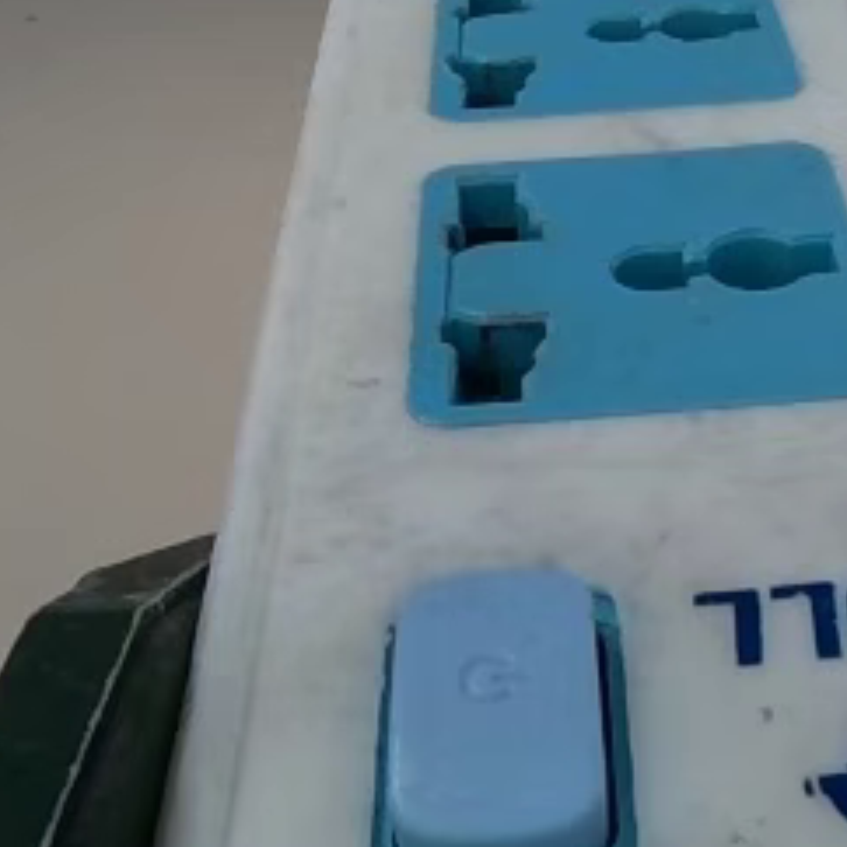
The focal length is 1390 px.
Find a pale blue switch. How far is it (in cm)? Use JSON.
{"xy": [495, 722], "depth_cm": 6.8}
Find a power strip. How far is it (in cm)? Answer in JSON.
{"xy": [715, 775], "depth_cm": 6.9}
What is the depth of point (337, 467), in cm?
8.7
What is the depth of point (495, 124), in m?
0.120
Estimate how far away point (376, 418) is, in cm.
9.0
